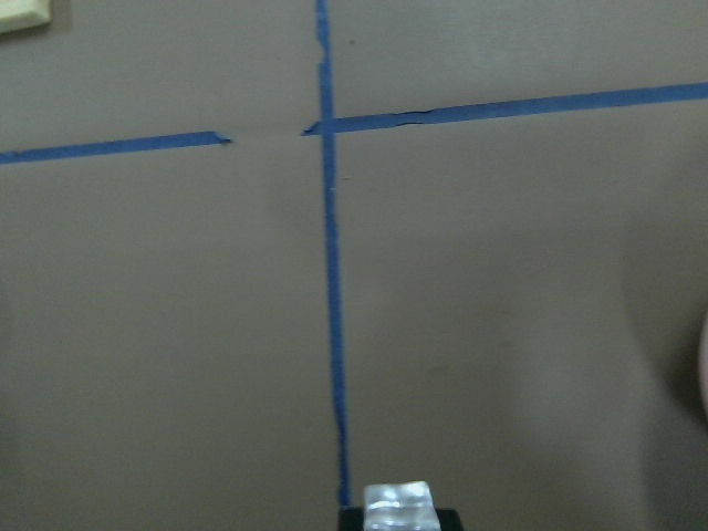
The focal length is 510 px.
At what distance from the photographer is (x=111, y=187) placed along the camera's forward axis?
395 millimetres

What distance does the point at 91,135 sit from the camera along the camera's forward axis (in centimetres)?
39.9

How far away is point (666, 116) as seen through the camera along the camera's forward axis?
0.32m

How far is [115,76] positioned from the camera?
39.5cm

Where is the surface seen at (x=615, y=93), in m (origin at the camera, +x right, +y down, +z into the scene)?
(0.164, -0.107, 0.321)

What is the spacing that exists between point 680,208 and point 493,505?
222 millimetres

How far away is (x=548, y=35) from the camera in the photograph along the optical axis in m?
0.33

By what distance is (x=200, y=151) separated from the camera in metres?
0.38

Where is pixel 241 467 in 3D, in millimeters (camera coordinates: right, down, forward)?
(-83, 148, 372)

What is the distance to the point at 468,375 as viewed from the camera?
33.9 cm

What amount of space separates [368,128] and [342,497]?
257mm

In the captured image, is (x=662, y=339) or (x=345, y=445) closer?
(x=662, y=339)

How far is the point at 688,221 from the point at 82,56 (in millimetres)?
449

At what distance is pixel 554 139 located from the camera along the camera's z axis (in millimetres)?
329

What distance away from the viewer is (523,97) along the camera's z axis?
13.09 inches

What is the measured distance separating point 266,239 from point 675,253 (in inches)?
10.51

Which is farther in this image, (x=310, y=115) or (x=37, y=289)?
(x=37, y=289)

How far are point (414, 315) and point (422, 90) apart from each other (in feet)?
0.50

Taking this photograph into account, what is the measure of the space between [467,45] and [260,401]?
0.933ft

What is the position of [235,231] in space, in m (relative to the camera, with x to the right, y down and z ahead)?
(-0.088, -0.023, 0.374)

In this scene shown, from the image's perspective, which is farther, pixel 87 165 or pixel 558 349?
pixel 87 165
